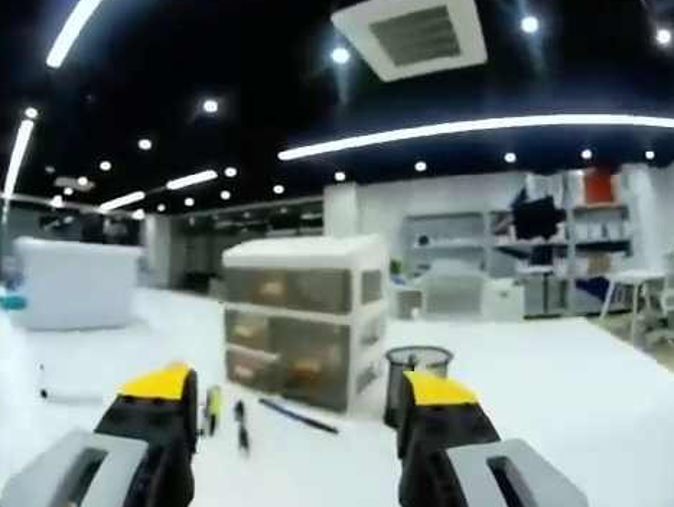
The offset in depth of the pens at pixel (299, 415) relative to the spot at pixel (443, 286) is -159 centimetres.
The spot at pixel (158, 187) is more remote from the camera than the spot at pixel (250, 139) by 110 centimetres.
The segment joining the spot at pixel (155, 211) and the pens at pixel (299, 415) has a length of 637 centimetres.
